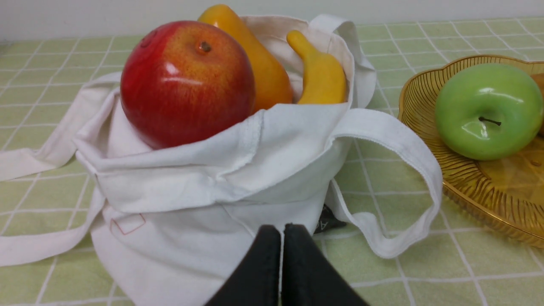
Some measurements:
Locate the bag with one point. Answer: 203,191
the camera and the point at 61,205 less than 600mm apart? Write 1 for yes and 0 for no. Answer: 1
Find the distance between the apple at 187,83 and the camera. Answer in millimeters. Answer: 199mm
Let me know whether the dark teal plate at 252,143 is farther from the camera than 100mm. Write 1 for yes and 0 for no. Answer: Not in frame
